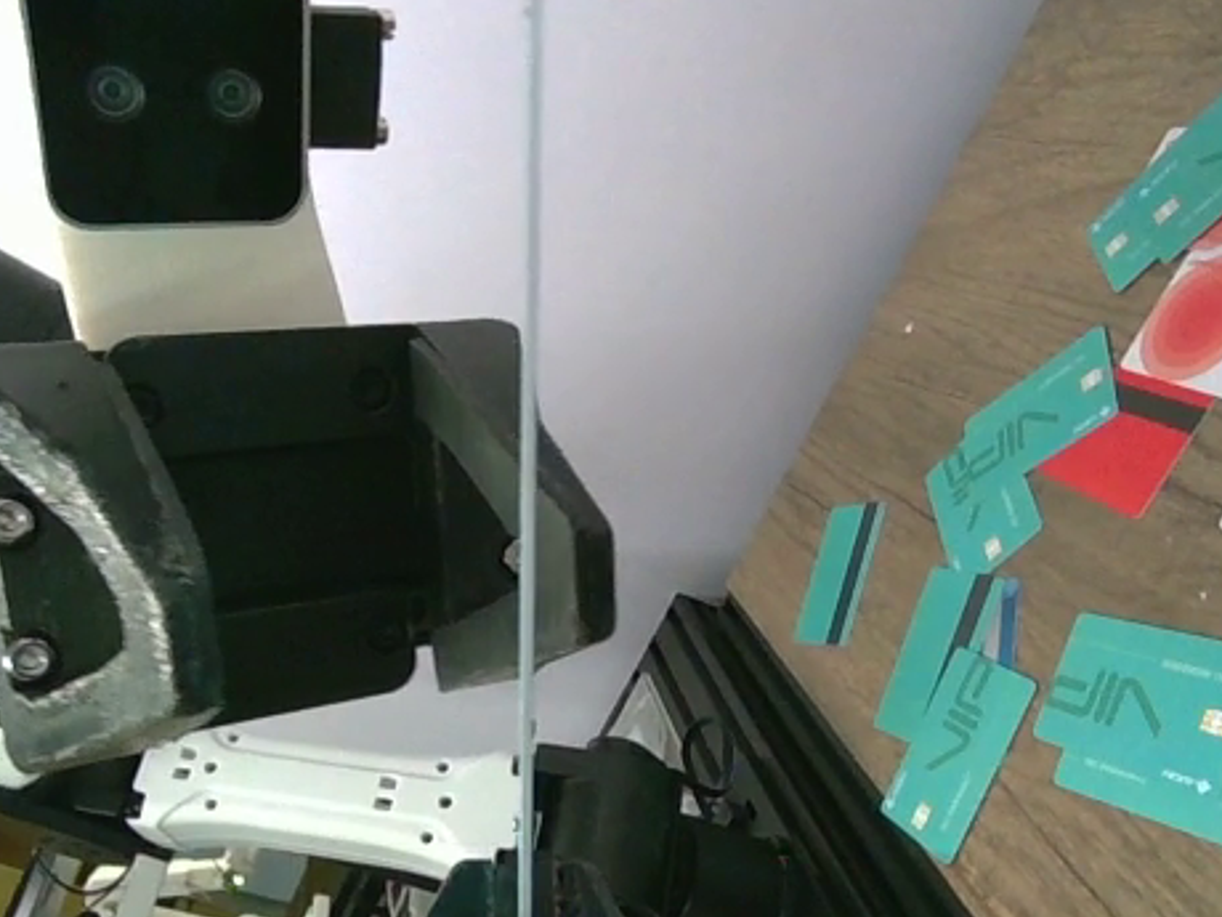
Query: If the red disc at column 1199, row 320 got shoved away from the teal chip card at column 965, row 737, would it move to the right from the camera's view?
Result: yes
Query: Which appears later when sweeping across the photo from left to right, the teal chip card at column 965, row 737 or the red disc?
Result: the red disc
